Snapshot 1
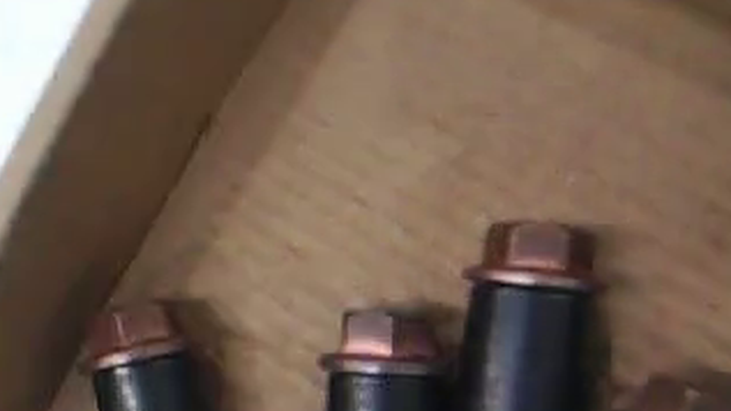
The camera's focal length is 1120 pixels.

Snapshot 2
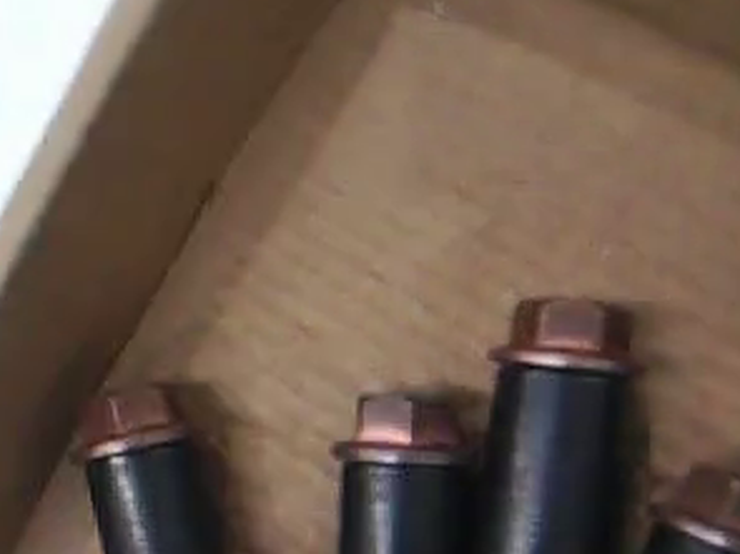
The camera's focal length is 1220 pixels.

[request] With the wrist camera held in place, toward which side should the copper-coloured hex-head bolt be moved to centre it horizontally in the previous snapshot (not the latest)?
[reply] Left.
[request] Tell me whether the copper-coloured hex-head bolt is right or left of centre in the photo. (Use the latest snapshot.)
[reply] Right.
